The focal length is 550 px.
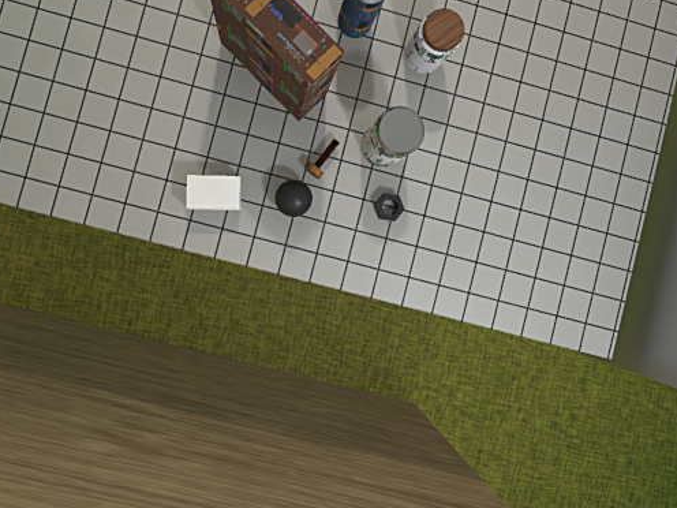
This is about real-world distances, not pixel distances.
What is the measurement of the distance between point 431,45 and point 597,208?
381 mm

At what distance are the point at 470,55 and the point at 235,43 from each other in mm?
367

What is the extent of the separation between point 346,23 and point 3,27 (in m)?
0.498

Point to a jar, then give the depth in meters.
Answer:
(434,40), 0.735 meters

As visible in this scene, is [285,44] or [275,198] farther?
[275,198]

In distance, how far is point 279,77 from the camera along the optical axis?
69.7cm

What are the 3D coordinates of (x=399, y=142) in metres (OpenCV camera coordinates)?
(0.079, -0.146, 0.719)

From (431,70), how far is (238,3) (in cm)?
33.7

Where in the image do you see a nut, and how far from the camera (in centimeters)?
(395,201), 83.0 centimeters

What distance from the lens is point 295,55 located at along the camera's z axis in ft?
2.038

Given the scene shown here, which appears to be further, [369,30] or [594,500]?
[594,500]

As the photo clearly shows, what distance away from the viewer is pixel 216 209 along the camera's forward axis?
0.797 meters

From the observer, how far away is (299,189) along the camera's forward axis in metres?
0.775

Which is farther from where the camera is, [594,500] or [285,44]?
[594,500]

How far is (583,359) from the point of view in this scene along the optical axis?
73.29 inches

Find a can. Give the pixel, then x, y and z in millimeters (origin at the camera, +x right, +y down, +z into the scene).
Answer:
(392,137), at (70, -153, 718)

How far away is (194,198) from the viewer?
771 millimetres

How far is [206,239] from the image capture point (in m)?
0.811

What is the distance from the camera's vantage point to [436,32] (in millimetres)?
735

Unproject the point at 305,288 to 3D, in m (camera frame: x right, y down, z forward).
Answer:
(-0.106, 0.107, 1.737)
